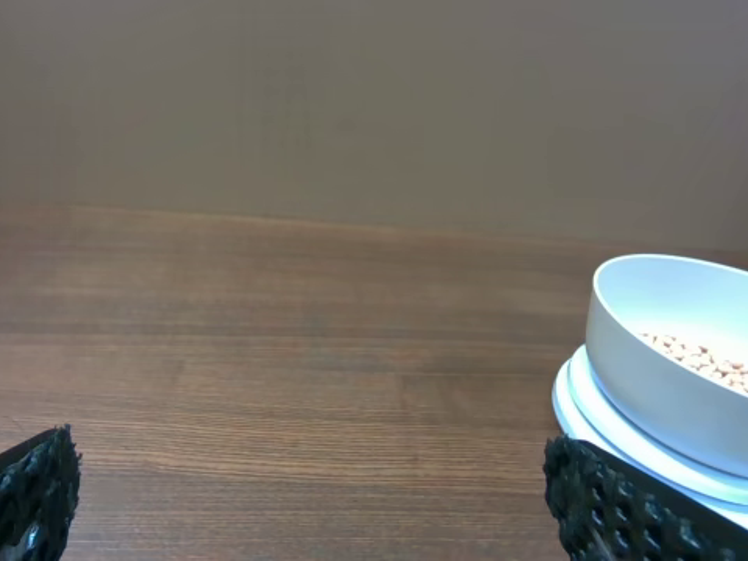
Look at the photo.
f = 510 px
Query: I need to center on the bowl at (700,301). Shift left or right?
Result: Right.
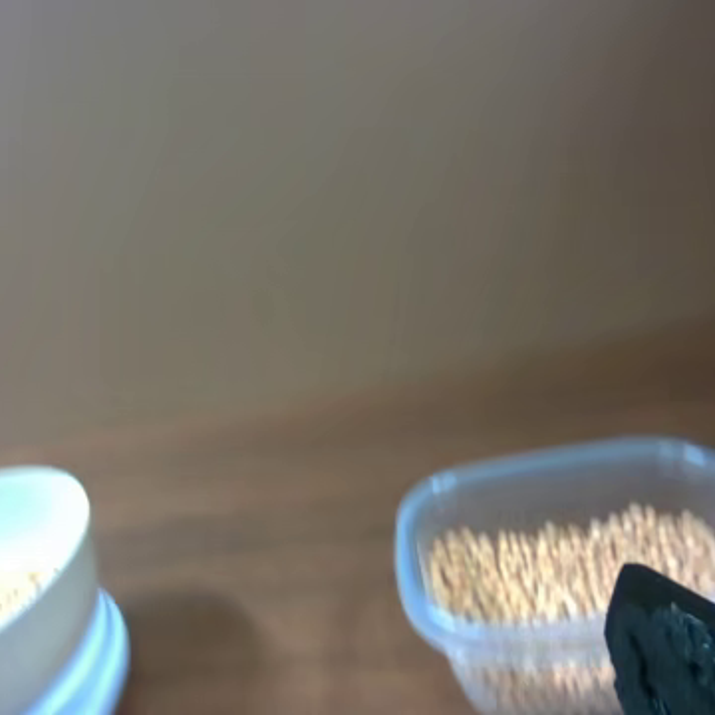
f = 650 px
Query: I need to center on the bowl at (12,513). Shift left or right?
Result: Left.
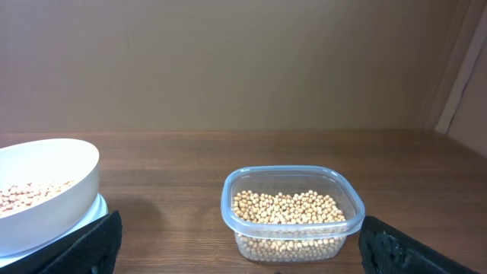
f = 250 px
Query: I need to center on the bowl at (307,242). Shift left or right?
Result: Right.
